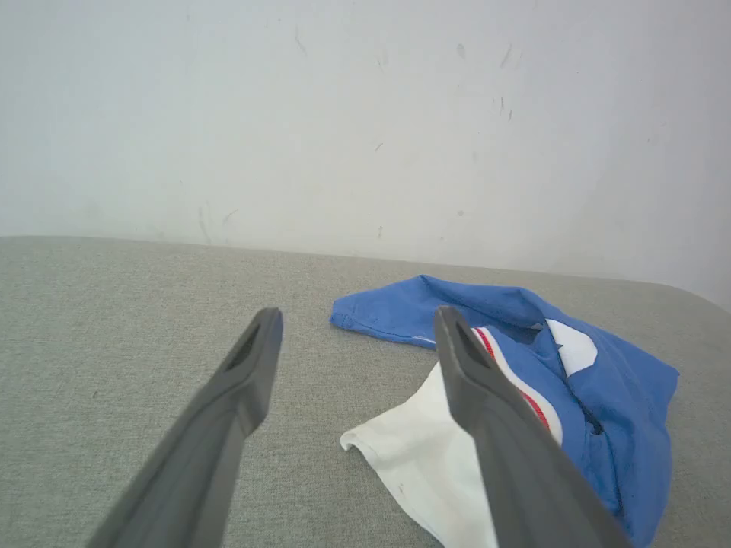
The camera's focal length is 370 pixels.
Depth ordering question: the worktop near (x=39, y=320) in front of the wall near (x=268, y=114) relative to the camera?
Yep
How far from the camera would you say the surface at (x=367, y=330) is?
Approximately 32.5cm
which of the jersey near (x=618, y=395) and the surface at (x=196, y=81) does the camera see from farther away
The surface at (x=196, y=81)
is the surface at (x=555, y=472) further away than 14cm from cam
Nope
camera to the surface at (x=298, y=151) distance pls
Approximately 51.8cm
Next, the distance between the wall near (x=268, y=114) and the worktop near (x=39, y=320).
Approximately 33.7cm
